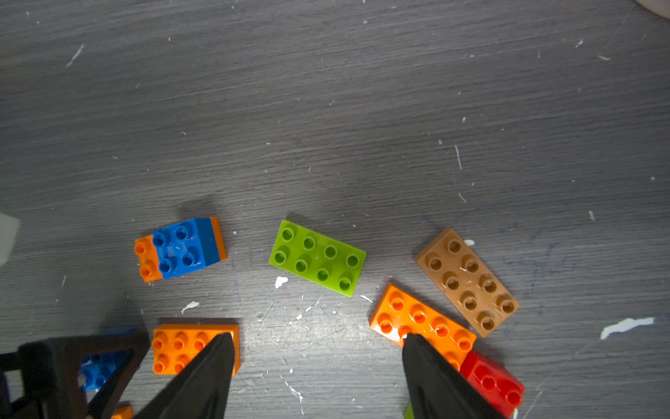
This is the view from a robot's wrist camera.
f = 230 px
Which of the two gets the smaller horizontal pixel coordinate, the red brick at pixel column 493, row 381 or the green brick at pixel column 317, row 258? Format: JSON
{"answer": "the green brick"}

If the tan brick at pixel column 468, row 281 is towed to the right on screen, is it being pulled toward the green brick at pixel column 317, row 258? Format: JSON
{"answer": "no"}

